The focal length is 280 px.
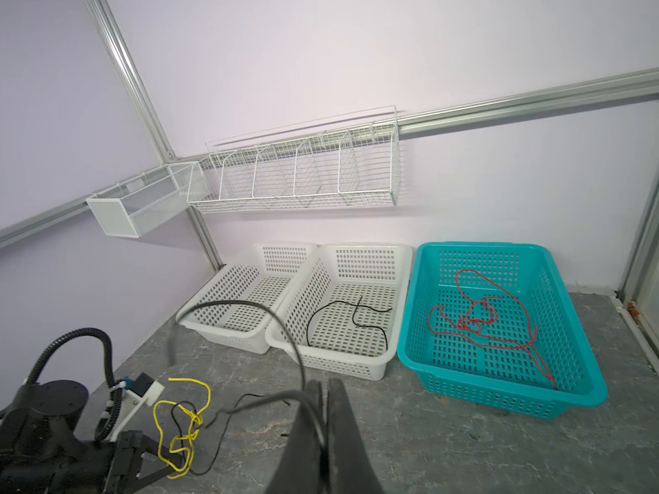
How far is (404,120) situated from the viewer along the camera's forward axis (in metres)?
0.591

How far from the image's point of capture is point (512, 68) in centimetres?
50.0

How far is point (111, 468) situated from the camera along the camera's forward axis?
1.181 feet

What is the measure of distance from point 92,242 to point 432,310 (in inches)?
34.59

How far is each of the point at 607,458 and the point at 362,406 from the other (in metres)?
0.338

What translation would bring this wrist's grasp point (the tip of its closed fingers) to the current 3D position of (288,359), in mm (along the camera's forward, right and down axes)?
(544, -90, 193)

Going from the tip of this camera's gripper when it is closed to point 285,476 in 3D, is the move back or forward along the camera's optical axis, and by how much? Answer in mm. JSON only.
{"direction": "back", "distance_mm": 38}

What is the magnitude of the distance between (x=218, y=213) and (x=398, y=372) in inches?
30.01

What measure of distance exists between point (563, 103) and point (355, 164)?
401mm

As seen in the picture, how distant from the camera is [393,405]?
0.508 metres

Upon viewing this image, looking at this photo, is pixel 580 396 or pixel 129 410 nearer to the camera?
pixel 580 396

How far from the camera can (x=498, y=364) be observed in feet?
1.722

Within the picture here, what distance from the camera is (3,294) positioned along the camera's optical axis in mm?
581

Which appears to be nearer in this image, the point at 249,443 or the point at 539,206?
the point at 249,443

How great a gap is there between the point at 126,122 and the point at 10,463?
30.94 inches

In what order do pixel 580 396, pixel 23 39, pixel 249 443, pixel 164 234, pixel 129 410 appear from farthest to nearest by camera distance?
pixel 164 234
pixel 23 39
pixel 249 443
pixel 129 410
pixel 580 396

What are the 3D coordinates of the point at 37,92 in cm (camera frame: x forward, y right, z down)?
(61.9, -68.4, -33.8)

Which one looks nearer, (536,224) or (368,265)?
(536,224)

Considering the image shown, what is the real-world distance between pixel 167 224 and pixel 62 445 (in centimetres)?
69.8

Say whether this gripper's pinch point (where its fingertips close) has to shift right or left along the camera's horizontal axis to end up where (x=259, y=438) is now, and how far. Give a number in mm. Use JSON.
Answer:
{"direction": "left", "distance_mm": 124}

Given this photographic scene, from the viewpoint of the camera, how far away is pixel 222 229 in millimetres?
1007

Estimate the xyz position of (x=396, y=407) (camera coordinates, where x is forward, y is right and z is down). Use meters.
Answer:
(0.505, 0.119, 0.266)

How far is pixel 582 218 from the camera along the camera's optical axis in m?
0.591

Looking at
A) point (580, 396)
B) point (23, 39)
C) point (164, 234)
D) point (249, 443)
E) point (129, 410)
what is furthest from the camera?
point (164, 234)

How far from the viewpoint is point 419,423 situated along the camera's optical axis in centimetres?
47.6

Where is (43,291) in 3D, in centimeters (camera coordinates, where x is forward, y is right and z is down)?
(63.9, -67.5, 9.8)

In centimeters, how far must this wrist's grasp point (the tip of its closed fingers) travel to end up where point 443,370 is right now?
39.6
